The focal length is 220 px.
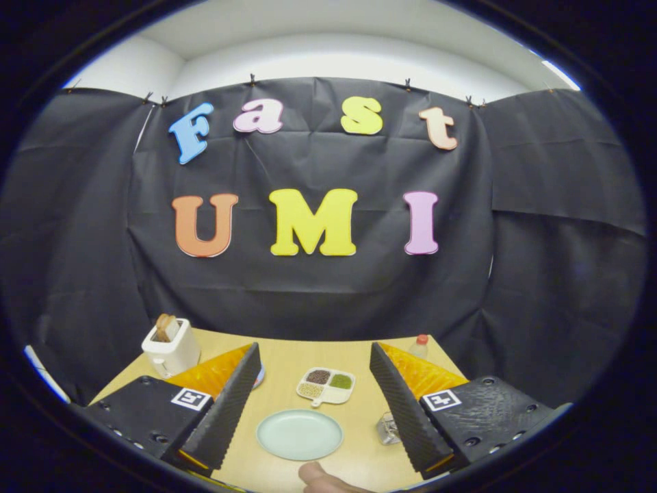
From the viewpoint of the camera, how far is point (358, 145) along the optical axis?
83.5 centimetres

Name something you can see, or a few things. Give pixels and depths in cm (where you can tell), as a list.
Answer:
- small bottle [419, 346]: 47.4 cm
- pale green round plate [298, 434]
- white toaster [171, 346]: 41.2 cm
- wooden table [289, 355]: 68.4 cm

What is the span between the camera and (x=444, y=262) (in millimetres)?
909

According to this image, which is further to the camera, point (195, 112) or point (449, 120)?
point (449, 120)

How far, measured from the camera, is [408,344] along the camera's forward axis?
745 mm

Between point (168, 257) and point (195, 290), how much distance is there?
0.216 metres

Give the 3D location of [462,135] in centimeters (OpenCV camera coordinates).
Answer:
(68.6, -65.5, 82.1)

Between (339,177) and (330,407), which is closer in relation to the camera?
(330,407)

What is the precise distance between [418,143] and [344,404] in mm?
1173

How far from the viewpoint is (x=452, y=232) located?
89.9 centimetres

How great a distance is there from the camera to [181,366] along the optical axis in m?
0.417

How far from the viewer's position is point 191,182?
791 mm

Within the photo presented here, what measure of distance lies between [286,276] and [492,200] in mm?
1070

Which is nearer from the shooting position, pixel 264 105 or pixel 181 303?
pixel 264 105

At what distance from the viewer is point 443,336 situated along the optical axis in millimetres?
926

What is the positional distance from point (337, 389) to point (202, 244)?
80.5 cm

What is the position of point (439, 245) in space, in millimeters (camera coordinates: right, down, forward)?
(496, -7, 901)

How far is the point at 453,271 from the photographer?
2.979 feet
